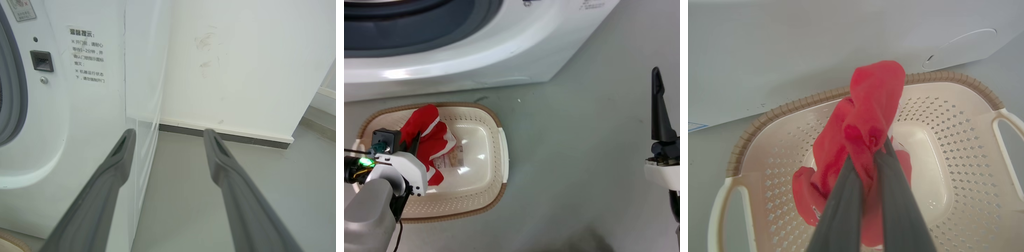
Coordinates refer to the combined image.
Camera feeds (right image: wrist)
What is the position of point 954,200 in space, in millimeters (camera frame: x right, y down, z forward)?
(180, 138, 301)

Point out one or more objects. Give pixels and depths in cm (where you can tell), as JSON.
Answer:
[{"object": "basket", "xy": [960, 146], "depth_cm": 27.8}, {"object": "jersey", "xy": [876, 91]}]

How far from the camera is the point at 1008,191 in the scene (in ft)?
0.66

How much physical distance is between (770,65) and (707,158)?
0.938 feet

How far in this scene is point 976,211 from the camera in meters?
0.25

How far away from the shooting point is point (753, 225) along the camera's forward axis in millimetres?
177

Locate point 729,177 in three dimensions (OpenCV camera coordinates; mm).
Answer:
(-116, 47, 170)

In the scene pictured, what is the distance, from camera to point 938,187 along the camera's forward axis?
1.030ft

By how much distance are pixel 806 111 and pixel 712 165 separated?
281 millimetres

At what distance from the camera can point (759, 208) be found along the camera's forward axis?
0.623ft

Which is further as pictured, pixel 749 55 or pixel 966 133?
pixel 966 133

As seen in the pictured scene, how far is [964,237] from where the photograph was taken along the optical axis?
0.24 metres

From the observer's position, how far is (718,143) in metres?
0.37

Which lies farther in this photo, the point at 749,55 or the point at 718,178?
the point at 718,178

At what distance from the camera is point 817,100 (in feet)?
0.68

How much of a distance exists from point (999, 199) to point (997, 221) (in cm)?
3.0

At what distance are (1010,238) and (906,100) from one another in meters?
0.21

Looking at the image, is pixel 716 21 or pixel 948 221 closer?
pixel 716 21
